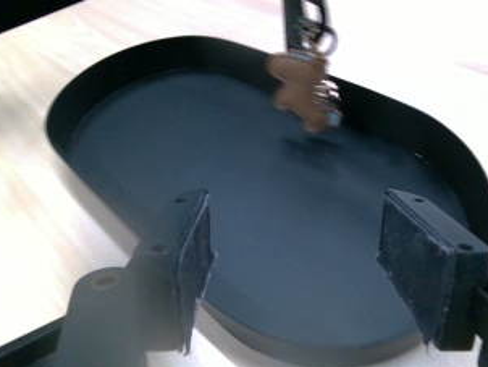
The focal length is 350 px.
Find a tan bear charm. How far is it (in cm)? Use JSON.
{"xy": [306, 96], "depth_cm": 21.6}
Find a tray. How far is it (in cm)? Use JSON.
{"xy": [167, 126], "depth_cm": 26.2}
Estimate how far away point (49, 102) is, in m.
0.303
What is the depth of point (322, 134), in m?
0.237
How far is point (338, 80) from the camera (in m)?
0.223
